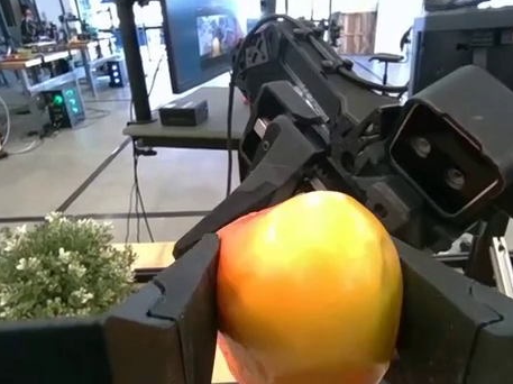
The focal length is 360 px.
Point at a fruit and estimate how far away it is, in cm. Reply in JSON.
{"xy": [311, 283], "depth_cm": 7.7}
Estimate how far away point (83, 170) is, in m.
3.390
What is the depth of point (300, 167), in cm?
17.2
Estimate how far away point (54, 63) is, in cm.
476.1
